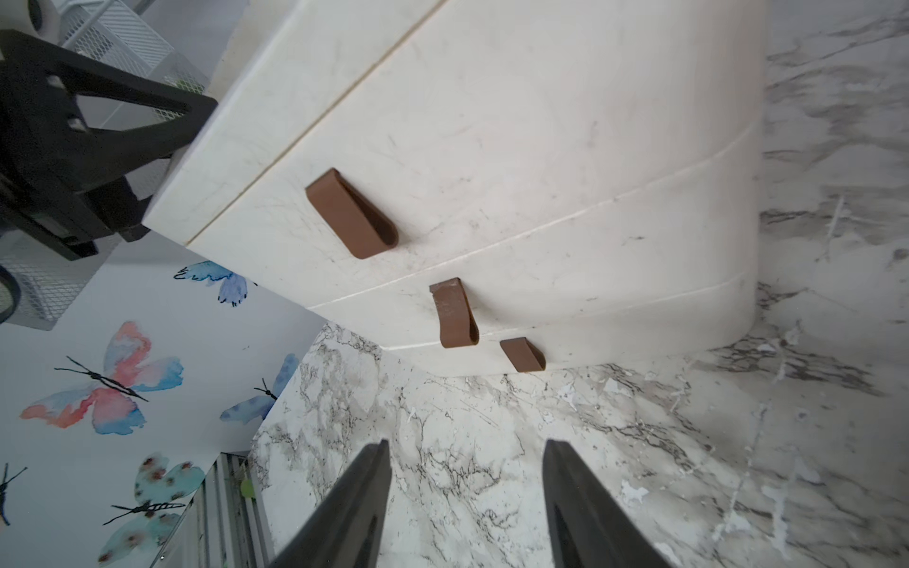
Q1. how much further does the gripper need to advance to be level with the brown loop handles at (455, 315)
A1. 81 mm

